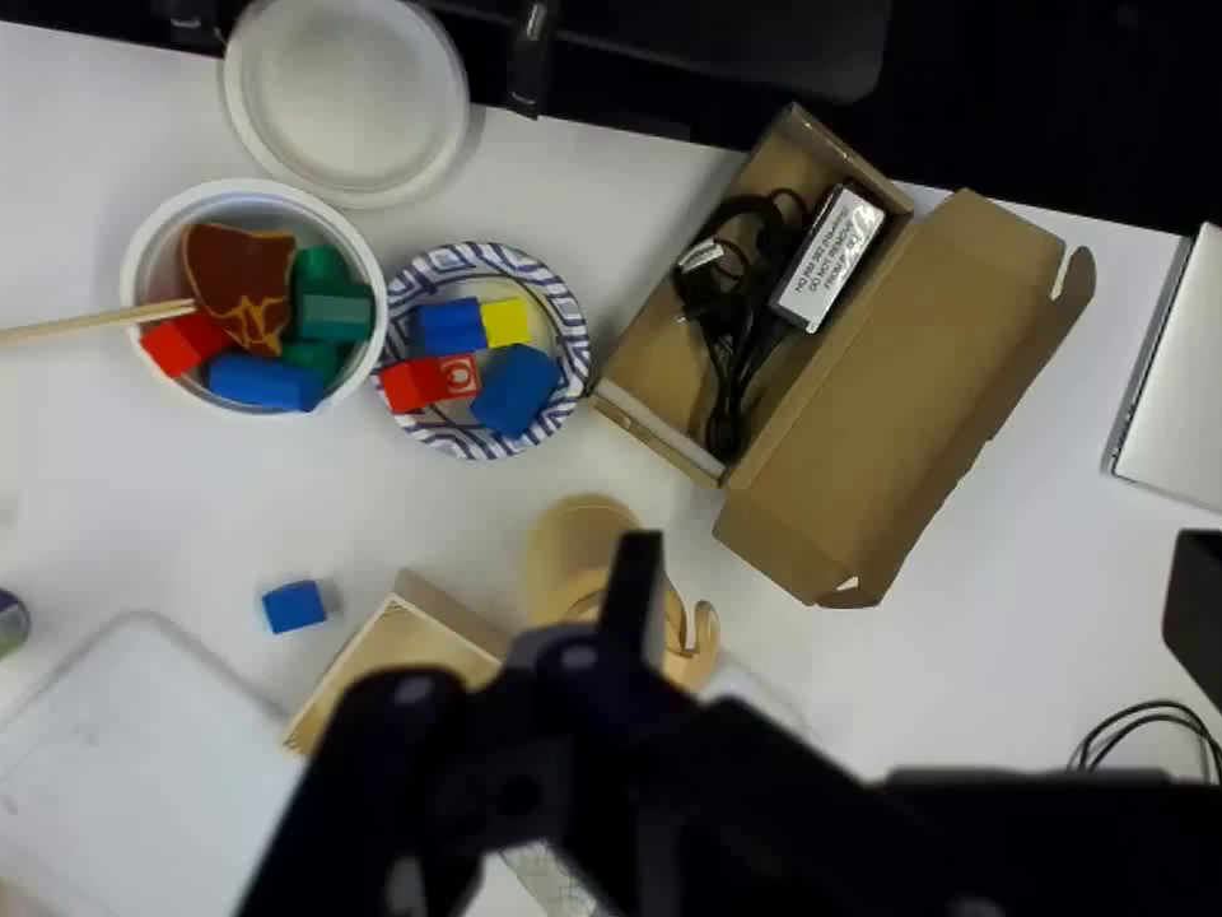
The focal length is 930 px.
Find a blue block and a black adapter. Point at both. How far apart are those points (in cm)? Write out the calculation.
Blue block: pixel (294, 605), depth ~ 67.1 cm
Black adapter: pixel (788, 313), depth ~ 69.1 cm
Offset across the image ~ 41.5 cm
Depth offset = 69.1 - 67.1 = 2.0 cm
Straight-line distance = sqrt(offset across the image**2 + depth offset**2) = sqrt(41.5**2 + 2.0**2) = 41.5 cm
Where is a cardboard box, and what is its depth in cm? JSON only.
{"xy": [903, 396], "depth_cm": 74.4}
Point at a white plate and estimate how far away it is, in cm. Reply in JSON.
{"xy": [344, 103], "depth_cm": 63.4}
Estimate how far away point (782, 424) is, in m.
0.688
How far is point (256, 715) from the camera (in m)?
0.685
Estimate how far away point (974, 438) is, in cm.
71.1
